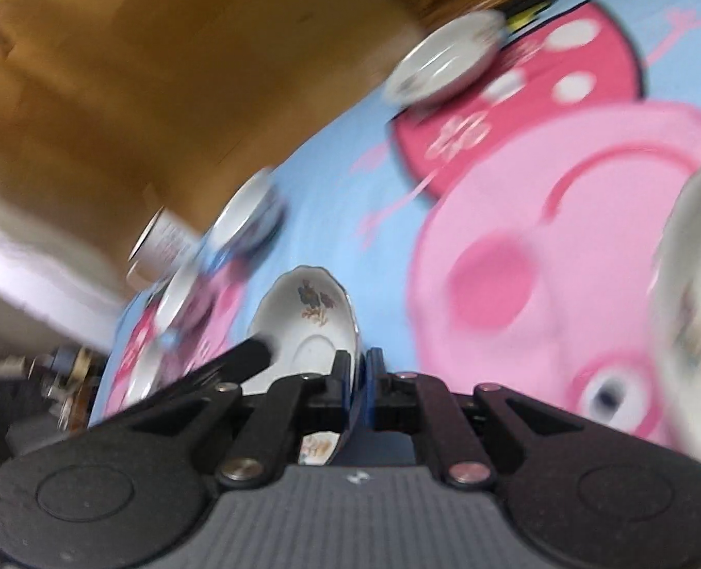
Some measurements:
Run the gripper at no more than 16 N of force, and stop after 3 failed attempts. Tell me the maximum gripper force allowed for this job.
The maximum gripper force allowed is 16 N.

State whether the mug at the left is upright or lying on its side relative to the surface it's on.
The mug is standing upright.

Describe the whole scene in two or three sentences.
A black and grey gripper is at a white scalloped dish with a floral pattern, above a light blue surface printed with a large pink cartoon pig face. More white dishes and a mug sit around the surface. The view is tilted, with a brown area behind and some clutter at the left edge.

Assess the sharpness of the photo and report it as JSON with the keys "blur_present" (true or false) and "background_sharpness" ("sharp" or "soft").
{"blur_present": true, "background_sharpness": "soft"}

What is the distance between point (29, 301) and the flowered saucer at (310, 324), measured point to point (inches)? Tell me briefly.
Around 35.6 inches, point to point.

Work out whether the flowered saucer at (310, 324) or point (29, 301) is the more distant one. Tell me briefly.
That would be point (29, 301).

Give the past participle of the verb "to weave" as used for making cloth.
Woven

